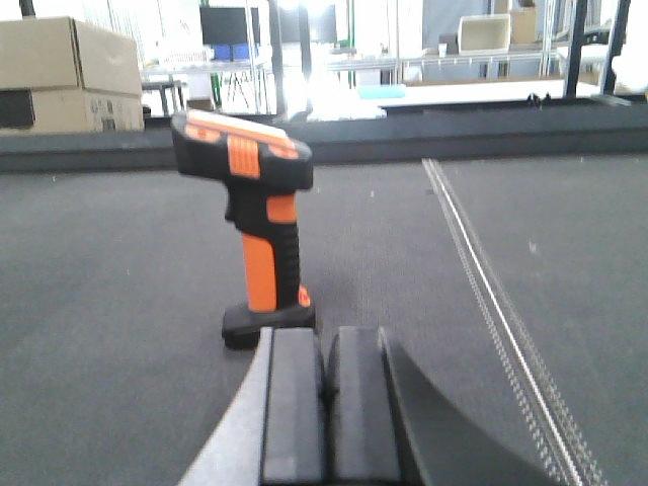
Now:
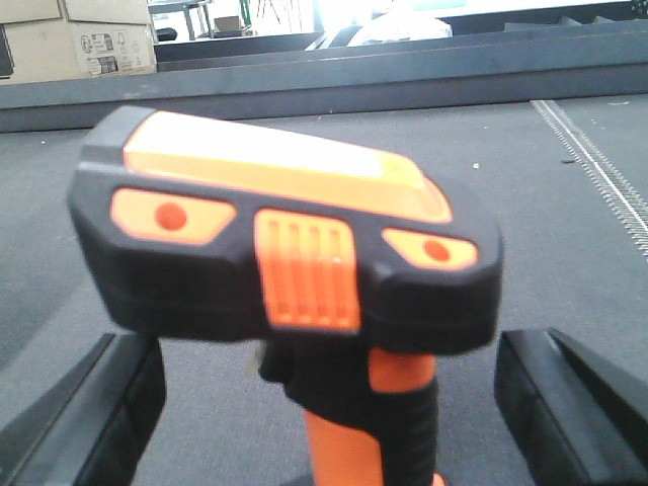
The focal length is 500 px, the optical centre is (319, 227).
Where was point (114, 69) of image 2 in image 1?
[112, 128]
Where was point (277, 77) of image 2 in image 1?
hidden
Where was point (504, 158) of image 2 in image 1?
[391, 190]
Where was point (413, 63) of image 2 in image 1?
[339, 130]
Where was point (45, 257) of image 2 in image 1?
[75, 238]
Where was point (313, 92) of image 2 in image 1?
hidden
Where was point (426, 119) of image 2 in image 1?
[347, 169]
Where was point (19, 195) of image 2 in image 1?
[46, 208]
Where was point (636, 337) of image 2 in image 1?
[431, 265]
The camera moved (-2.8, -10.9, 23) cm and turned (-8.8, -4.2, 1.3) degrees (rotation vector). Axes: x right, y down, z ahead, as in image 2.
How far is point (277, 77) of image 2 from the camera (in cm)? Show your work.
Match in image 1: hidden, so can't triangulate
Depth ≈ 72.3 cm
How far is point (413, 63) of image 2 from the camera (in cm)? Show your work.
Match in image 1: (339, 130)
Lens distortion: small
Corrected for the turn = (339, 130) rotated by (8.8, 4.2, -1.3) degrees = (374, 45)
Parallax in x = 374 - 413 = -39 px
Pixels from centre = 374 - 319 = 55 px
Depth = (focal length × move right - pixels from centre × move ahead) / parallax = (500 × (-2.8) - 55 × 23) / (-39) = (-1400 - 1265) / (-39) = -2665 / (-39) = 68.3 cm
